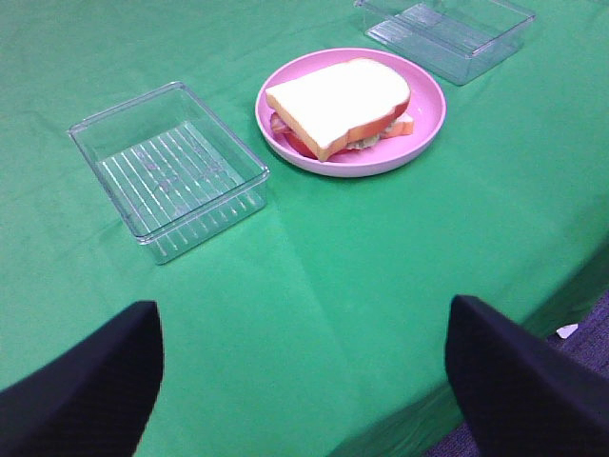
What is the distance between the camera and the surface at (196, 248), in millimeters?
441 mm
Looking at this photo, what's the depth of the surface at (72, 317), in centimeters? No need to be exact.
40 cm
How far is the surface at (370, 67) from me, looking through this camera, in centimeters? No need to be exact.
53 cm
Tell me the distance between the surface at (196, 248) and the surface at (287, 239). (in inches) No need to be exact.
3 in
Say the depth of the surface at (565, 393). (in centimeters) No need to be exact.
7 cm
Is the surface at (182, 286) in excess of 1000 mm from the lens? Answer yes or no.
no
